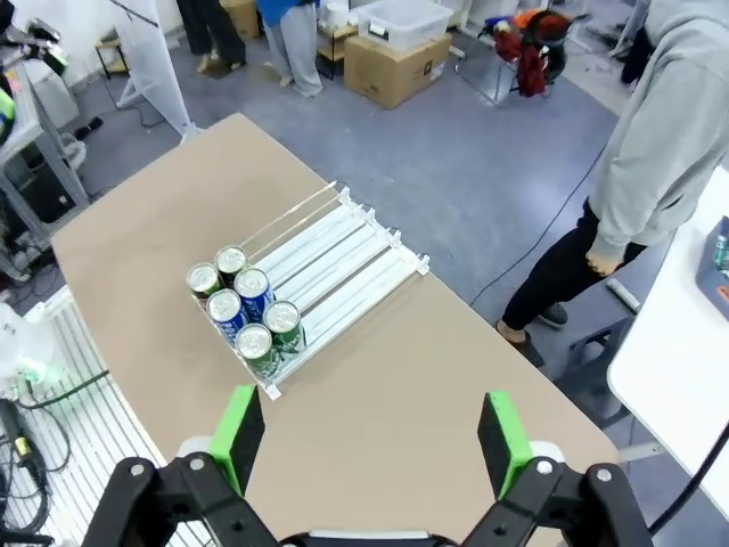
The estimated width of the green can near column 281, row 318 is 4 cm.
